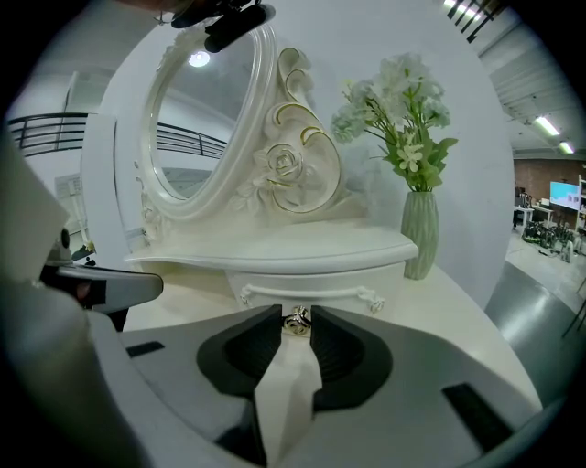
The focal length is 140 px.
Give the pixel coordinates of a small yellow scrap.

No small yellow scrap in view

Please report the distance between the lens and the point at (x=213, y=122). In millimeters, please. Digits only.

3077

